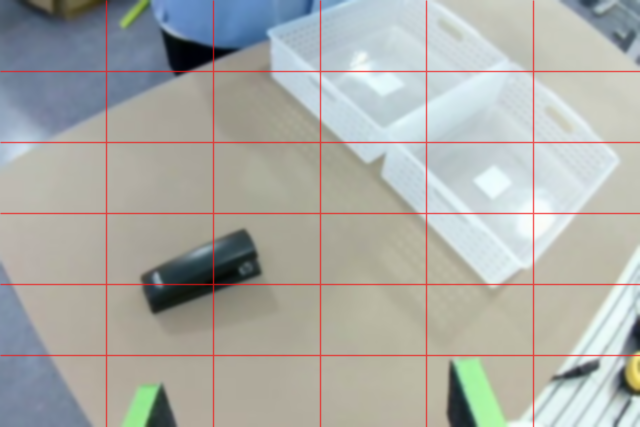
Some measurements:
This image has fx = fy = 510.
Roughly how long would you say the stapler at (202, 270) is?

11.4 centimeters

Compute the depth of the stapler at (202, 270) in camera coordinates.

47.5 centimeters

